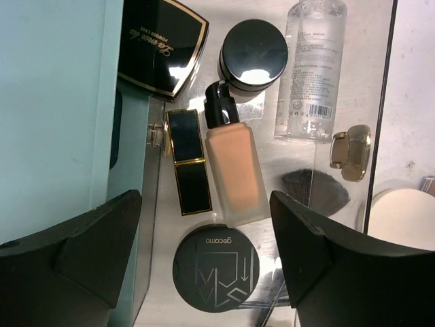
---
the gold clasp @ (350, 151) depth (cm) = 17
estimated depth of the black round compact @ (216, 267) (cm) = 19
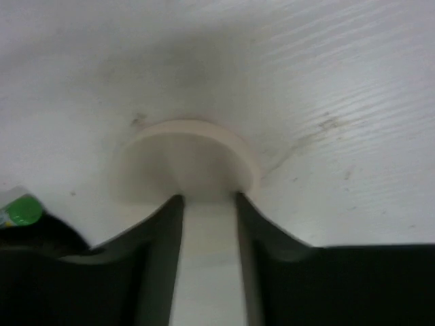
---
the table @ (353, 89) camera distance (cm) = 13
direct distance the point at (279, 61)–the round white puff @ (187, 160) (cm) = 7
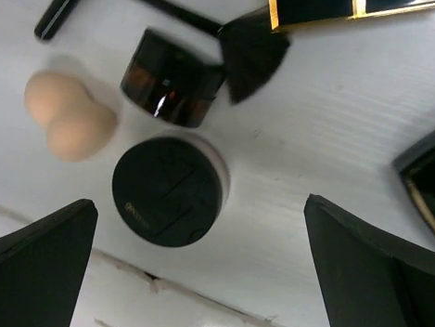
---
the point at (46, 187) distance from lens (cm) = 25
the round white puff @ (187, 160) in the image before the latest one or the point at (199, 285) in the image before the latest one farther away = point at (199, 285) in the image before the latest one
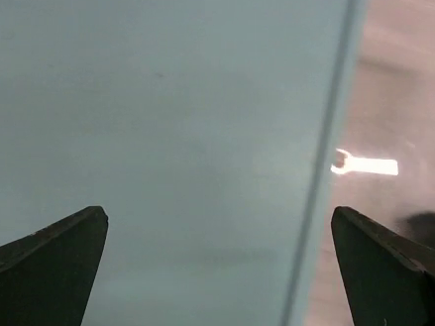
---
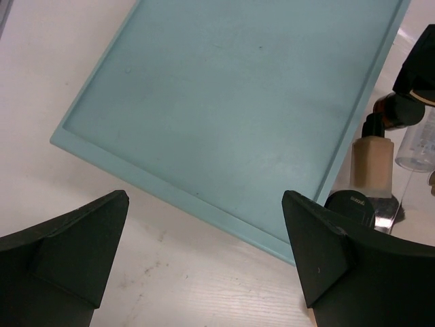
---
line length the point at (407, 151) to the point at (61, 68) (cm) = 47
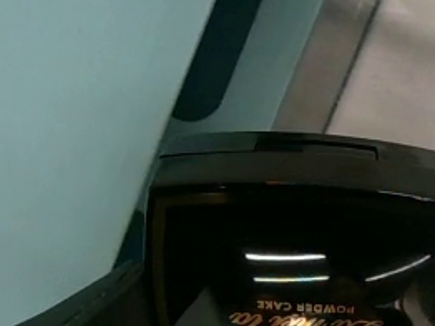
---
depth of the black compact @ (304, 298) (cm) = 12
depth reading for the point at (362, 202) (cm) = 12
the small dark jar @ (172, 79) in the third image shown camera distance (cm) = 17
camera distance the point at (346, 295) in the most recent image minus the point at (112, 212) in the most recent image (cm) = -5
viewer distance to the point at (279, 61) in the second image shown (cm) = 12
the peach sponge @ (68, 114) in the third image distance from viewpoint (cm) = 20
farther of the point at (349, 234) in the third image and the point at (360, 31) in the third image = point at (360, 31) in the third image
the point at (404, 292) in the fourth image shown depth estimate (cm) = 9
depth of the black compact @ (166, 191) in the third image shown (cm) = 20
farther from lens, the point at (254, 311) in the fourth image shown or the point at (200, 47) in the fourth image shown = point at (200, 47) in the fourth image shown
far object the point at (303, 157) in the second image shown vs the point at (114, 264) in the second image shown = point at (303, 157) in the second image shown
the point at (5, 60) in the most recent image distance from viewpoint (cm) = 19
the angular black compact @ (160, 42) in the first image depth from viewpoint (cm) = 18
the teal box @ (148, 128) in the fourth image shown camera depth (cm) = 23
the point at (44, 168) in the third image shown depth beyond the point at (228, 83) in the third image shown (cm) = 6
